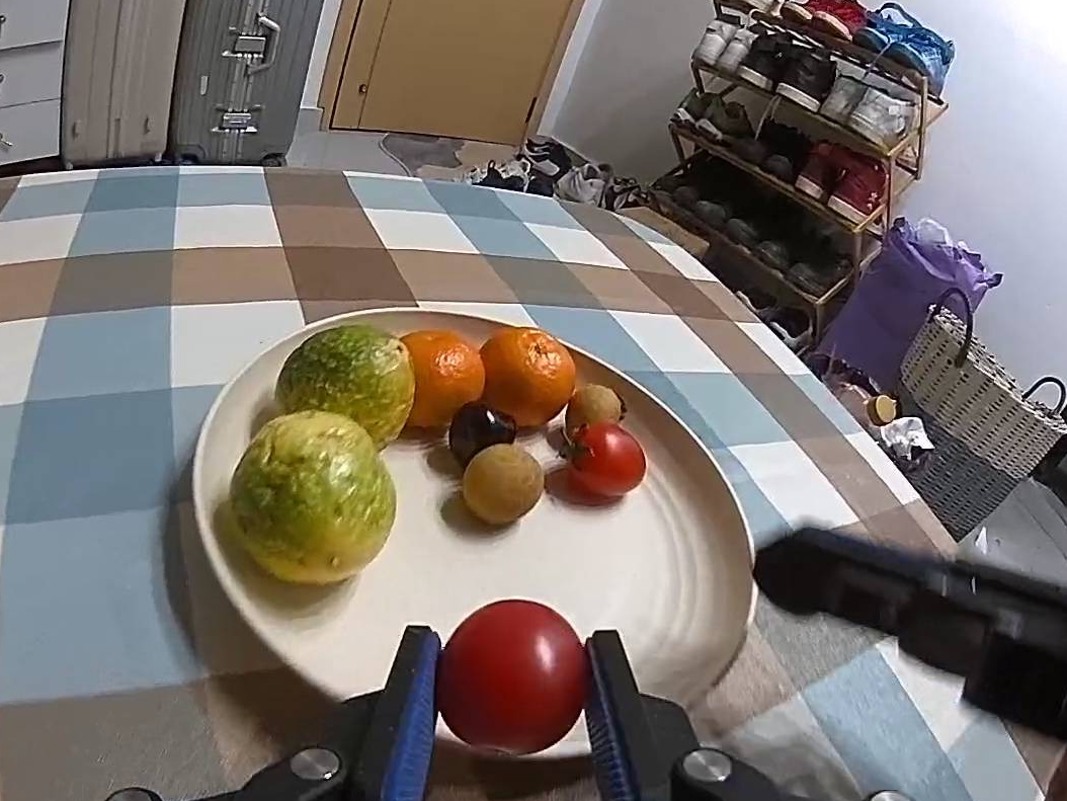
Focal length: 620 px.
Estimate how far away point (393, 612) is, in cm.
20.0
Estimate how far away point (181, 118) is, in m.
1.22
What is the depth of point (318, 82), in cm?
188.2
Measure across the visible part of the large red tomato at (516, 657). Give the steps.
True span ≈ 3.1 cm
Edges: (506, 754), (523, 600)
Span in pixels = sqrt((523 - 506)^2 + (754 - 600)^2) = 155 px
